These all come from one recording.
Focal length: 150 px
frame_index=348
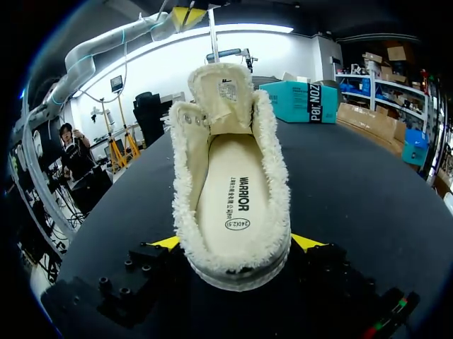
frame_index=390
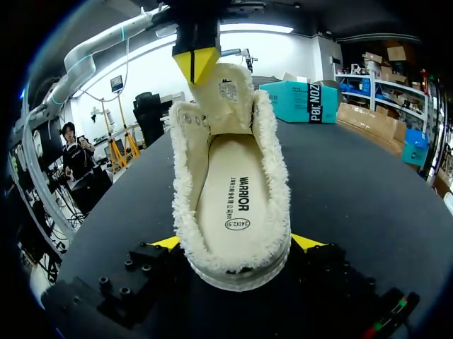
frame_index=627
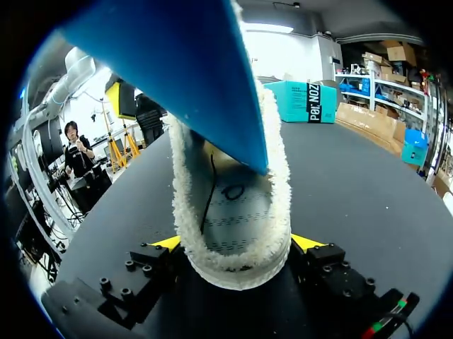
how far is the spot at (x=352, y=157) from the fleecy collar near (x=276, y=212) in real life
0.263 m
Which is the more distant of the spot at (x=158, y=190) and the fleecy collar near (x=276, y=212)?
The spot at (x=158, y=190)
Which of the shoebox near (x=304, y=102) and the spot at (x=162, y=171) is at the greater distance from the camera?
The shoebox near (x=304, y=102)
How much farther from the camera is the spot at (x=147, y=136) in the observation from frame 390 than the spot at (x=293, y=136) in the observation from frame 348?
1.375 m
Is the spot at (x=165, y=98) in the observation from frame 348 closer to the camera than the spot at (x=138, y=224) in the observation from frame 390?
No
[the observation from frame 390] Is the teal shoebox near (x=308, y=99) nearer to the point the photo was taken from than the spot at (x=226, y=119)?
No
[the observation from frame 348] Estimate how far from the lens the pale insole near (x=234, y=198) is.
0.105 m
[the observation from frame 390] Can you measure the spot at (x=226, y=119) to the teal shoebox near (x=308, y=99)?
0.417 m
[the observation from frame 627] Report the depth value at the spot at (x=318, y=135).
0.334 m
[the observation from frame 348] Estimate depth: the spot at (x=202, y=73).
0.103 m
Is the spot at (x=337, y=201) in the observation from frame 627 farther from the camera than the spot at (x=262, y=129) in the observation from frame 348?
Yes
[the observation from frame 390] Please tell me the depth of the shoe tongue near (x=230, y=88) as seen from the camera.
0.120 m
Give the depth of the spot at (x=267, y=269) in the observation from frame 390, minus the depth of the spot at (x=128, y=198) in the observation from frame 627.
-0.111 m
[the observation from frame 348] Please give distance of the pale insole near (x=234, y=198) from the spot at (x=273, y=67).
3.916 m
